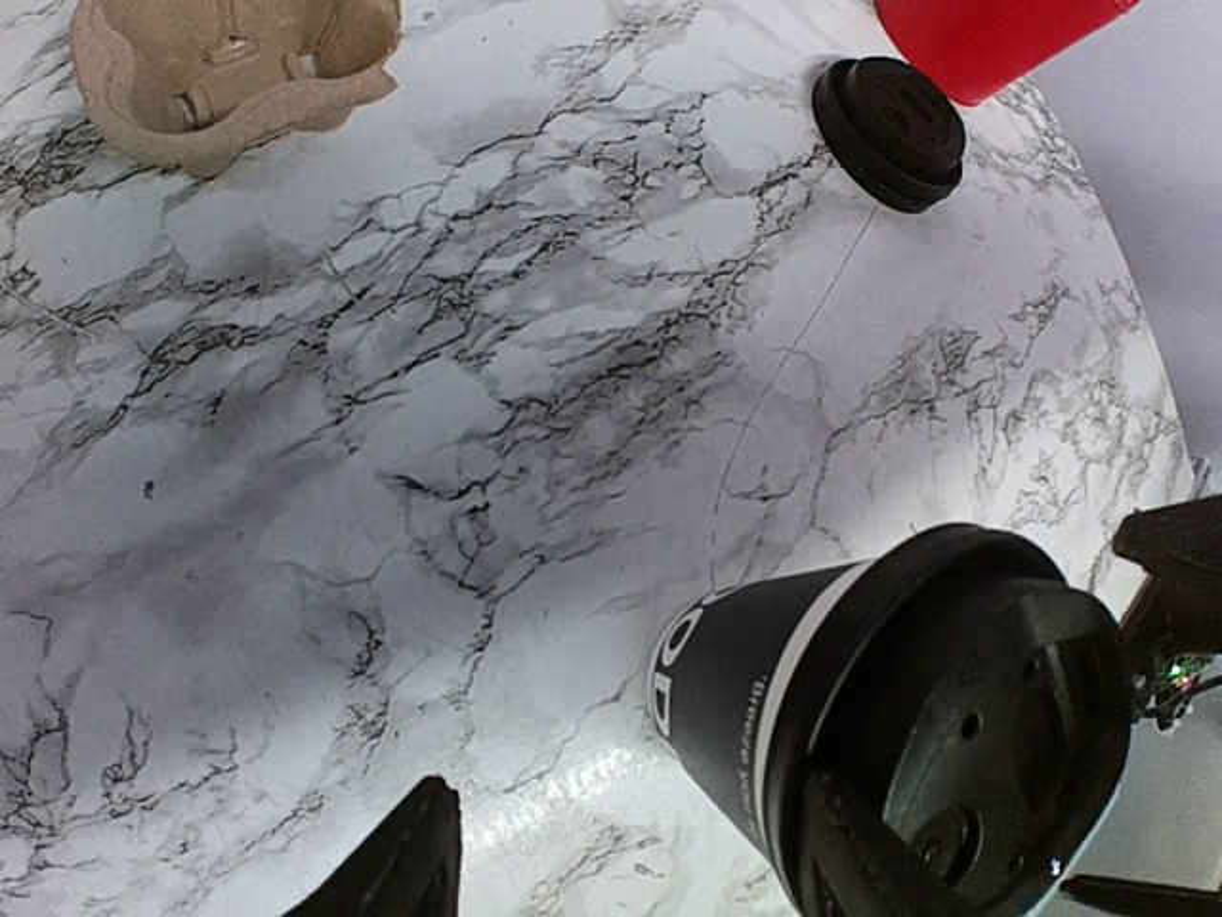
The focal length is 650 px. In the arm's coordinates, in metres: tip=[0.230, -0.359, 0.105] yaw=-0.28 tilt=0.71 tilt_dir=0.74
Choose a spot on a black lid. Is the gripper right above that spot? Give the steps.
Black lid: at (888, 125)
Spot straight below the gripper: (497, 699)
Gap right in the picture ≈ 0.169 m
Gap up in the picture ≈ 0.237 m
Picture right, in the arm's axes = (cos(yaw), sin(yaw)) = (cos(-0.28), sin(-0.28)) = (0.961, -0.276)
Picture up, in the arm's axes = (-sin(yaw), cos(yaw)) = (0.276, 0.961)
Move = gap right × picture right + gap up × picture up = 0.169 × (0.961, -0.276) + 0.237 × (0.276, 0.961) = (0.228, 0.181) m
Goal = tip + move = (0.230, -0.359) + (0.228, 0.181) = (0.458, -0.178) m
Distance to move = √(0.228² + 0.181²) = 0.291 m
Lined up (within 0.02 m)? 0.291 ≥ 0.02, so no
